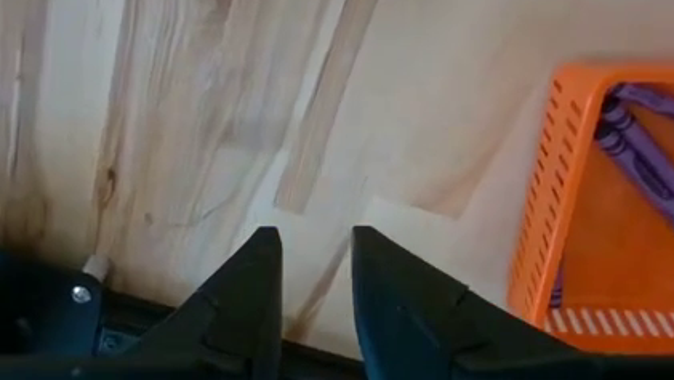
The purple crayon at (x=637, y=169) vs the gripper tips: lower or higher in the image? In the image, the purple crayon at (x=637, y=169) appears higher than the gripper tips.
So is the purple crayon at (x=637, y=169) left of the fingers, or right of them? To grasp the purple crayon at (x=637, y=169), the jaws have to slide right.
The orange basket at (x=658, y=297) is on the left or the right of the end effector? The side of the gripper that the orange basket at (x=658, y=297) is on is the right.
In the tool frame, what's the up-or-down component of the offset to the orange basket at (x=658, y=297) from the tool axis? In the gripper frame, the vertical correction needed to align with the orange basket at (x=658, y=297) is 3.8 in down.
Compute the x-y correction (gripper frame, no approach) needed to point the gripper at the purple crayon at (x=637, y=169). To line the gripper up with the purple crayon at (x=637, y=169) in its own frame, it should move 5.9 in right and 0.9 in down.
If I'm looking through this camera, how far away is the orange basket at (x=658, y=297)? The range from the camera to the orange basket at (x=658, y=297) is 10.2 in.
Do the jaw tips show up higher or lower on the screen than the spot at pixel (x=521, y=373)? In the shot, the jaw tips appear higher than the spot at pixel (x=521, y=373).
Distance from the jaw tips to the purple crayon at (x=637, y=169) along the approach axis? The axial distance from the jaws to the purple crayon at (x=637, y=169) is 4.5 in.
